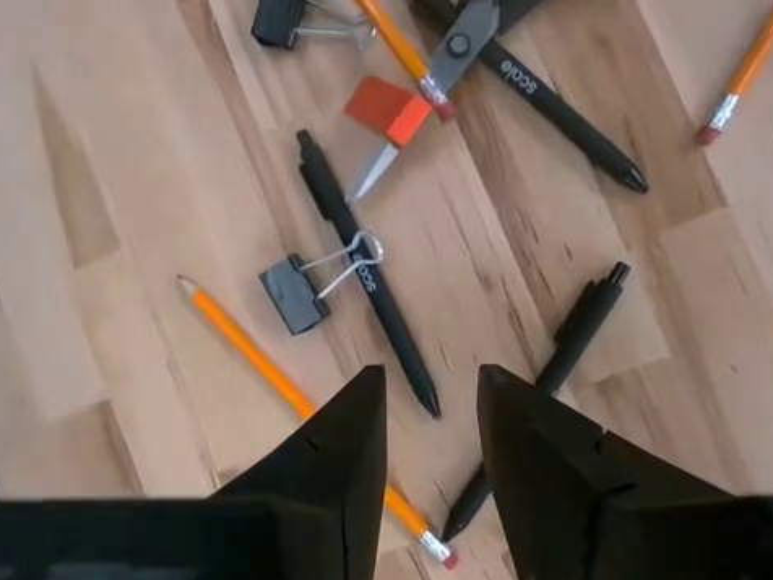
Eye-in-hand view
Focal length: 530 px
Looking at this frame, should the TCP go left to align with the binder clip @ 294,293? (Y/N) Y
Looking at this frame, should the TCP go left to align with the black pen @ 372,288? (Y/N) Y
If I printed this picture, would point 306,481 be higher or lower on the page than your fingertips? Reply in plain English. Point 306,481 is lower in the picture.
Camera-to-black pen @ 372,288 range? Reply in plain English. 24 centimeters.
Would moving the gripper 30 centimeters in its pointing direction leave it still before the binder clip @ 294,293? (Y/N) N
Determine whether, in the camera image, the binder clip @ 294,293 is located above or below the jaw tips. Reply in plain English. The binder clip @ 294,293 appears above the jaw tips in the camera image.
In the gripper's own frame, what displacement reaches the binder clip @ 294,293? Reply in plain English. You'd move 5 centimeters left, 3 centimeters down and 13 centimeters forward.
